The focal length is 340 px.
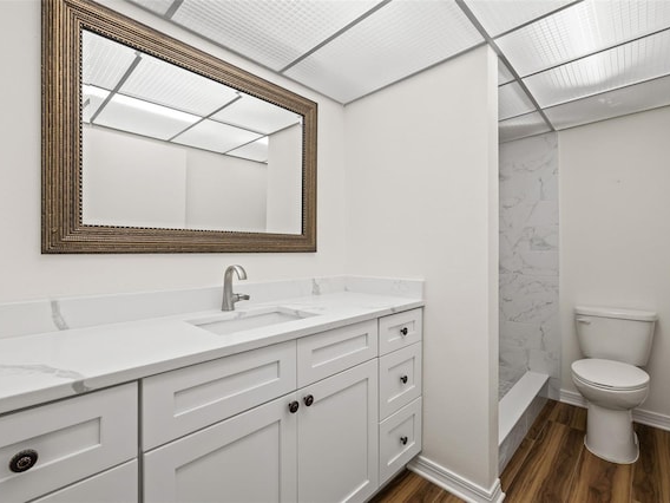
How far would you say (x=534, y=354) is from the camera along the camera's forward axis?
2.61 m

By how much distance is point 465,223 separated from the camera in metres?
1.59

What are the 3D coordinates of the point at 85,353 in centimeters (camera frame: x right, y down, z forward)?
(-66, 27, 91)

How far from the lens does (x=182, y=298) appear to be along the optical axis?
145 centimetres

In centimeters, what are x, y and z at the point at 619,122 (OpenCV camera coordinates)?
(195, -88, 225)

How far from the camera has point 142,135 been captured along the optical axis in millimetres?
1390

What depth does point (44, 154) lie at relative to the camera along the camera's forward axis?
3.76ft

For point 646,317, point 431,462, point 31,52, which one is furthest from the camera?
point 646,317

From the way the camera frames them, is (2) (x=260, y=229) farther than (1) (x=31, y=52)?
Yes

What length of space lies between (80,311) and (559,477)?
7.52 ft

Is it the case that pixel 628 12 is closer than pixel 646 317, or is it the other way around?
pixel 628 12

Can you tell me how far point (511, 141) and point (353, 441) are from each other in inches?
101

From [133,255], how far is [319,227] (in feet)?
3.26

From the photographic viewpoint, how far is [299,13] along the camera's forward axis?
137 centimetres

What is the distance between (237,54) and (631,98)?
229cm

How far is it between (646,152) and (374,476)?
2.57 m

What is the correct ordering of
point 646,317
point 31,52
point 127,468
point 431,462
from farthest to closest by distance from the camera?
point 646,317 > point 431,462 > point 31,52 > point 127,468

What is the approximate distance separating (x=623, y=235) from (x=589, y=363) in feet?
2.94

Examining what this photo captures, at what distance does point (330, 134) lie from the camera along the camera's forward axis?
2.11 metres

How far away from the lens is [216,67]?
156 cm

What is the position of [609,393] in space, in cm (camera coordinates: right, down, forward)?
(148, 77, 178)

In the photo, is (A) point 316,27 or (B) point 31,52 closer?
(B) point 31,52

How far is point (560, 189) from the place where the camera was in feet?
8.17
